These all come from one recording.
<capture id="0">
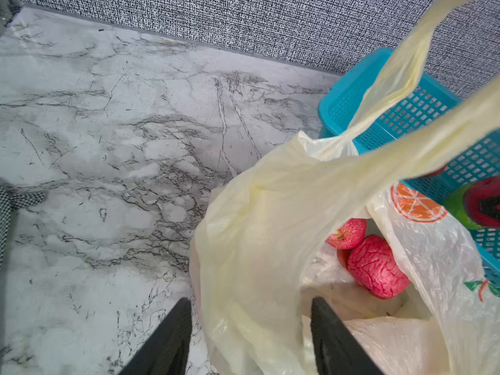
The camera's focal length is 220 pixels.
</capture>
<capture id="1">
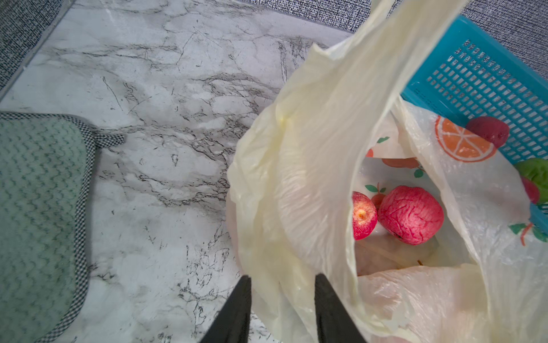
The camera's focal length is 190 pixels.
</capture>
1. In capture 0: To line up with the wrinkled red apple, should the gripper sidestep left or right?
right
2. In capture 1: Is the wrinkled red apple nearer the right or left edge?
right
